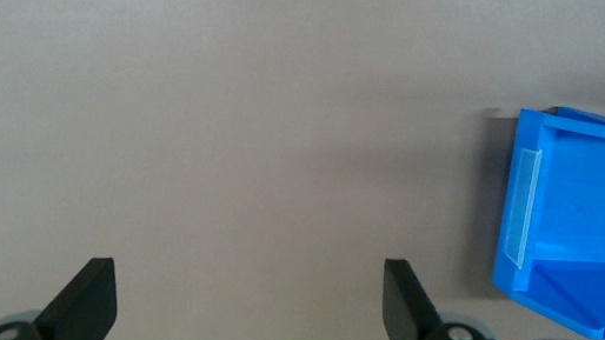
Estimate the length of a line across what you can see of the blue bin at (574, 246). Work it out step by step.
Real span ≈ 26.3 cm
Edges: (572, 110), (572, 328)
Apparent span = 328 − 110 = 218 px
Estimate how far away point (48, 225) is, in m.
0.647
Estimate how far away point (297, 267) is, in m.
0.653
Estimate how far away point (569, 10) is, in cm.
58.0
